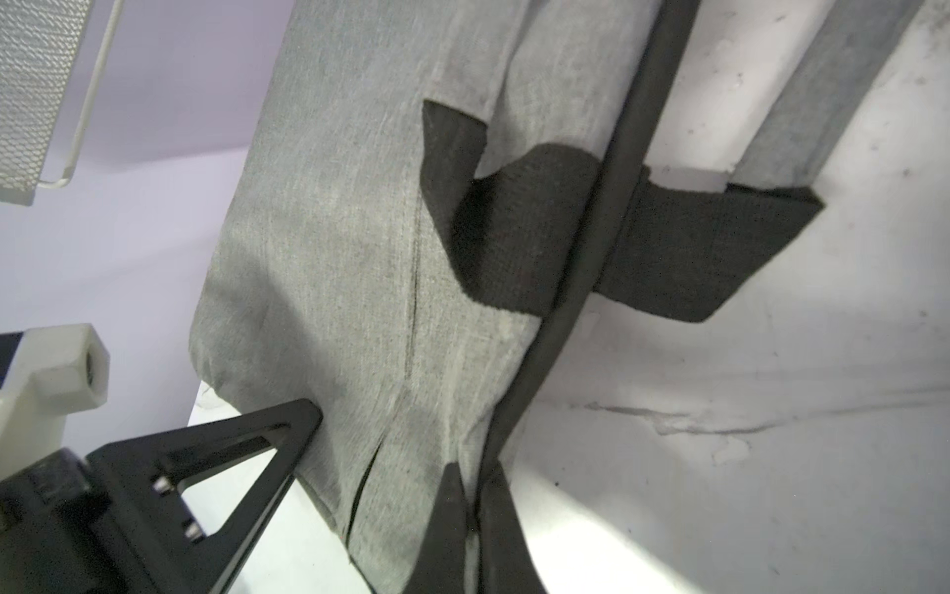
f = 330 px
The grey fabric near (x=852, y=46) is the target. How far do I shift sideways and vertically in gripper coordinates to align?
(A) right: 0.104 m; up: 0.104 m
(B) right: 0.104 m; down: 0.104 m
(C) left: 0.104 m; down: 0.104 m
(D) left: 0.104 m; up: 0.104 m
A
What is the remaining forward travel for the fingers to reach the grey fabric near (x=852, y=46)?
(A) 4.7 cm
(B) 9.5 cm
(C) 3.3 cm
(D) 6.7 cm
A
